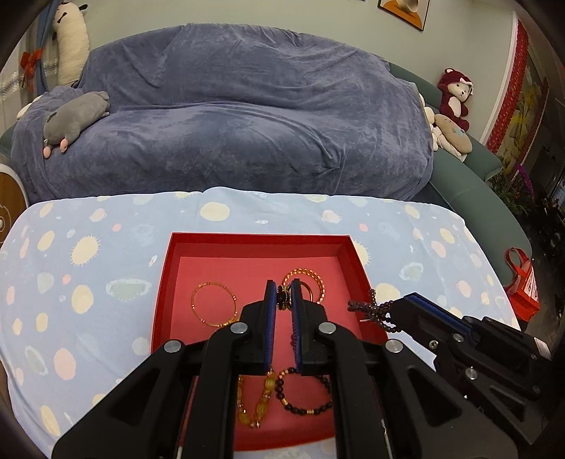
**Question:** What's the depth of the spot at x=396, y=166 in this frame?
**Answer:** Approximately 91.8 centimetres

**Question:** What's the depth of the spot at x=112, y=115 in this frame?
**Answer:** Approximately 76.3 centimetres

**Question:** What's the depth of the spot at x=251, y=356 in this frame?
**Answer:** Approximately 6.9 centimetres

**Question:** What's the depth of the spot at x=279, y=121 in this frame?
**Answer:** Approximately 81.7 centimetres

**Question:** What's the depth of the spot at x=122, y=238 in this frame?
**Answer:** Approximately 28.3 centimetres

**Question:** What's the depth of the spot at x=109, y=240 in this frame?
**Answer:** Approximately 27.3 centimetres

